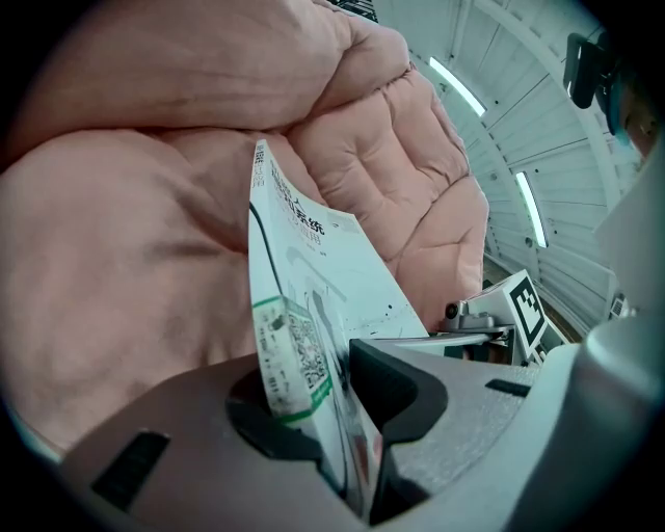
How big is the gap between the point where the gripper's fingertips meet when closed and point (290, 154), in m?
0.24

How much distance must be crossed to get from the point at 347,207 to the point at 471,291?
0.998ft

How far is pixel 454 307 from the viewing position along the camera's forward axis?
0.15m

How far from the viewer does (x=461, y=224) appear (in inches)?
13.69

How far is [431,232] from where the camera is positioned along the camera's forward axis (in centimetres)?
36.3

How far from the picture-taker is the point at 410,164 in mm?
357

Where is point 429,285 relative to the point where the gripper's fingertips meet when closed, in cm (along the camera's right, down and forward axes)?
(19.1, -0.8, 18.6)

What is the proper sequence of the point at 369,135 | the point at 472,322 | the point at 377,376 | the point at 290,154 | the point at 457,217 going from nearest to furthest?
the point at 377,376 < the point at 472,322 < the point at 290,154 < the point at 369,135 < the point at 457,217

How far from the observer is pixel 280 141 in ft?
0.58

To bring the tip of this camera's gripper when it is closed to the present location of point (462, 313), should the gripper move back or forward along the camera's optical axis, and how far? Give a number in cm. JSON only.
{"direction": "forward", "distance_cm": 2.7}

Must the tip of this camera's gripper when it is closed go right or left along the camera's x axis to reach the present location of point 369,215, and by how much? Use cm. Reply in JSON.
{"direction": "right", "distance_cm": 6.9}

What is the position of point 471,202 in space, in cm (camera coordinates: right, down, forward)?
(41.6, -18.6, 36.9)

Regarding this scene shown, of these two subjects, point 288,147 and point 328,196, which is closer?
point 288,147

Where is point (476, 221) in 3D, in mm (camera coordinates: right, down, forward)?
(401, -117, 345)

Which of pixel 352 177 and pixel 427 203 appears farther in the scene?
pixel 427 203

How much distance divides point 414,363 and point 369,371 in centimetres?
2.9

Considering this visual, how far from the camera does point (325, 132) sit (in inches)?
9.24

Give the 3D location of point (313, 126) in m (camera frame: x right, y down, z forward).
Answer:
(-0.036, -0.240, 0.222)

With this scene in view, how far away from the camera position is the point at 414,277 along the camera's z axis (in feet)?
1.06

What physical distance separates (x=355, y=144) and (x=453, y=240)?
32.3cm

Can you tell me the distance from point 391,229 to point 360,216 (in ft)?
0.28

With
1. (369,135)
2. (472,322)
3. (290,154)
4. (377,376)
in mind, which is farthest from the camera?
(369,135)

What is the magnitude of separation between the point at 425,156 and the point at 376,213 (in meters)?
0.23

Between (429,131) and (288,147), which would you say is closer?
(288,147)

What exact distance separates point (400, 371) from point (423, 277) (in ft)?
0.98

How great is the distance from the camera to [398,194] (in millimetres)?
350

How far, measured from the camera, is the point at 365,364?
0.09m
